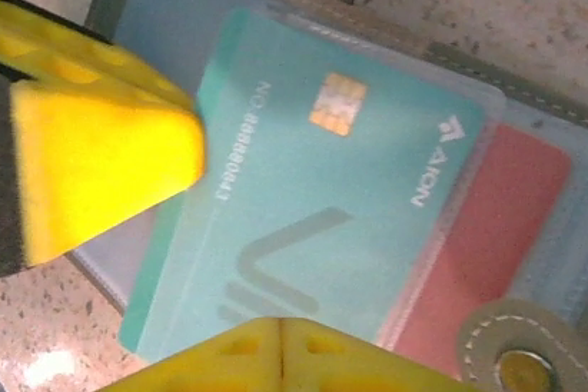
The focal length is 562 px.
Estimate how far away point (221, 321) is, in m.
0.121
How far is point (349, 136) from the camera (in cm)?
10.7
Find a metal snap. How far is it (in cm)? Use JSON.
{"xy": [524, 376], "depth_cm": 10.0}
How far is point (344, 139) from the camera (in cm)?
10.8
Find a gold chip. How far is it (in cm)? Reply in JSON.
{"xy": [338, 103], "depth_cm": 10.8}
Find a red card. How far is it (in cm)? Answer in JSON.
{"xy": [506, 218], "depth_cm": 10.3}
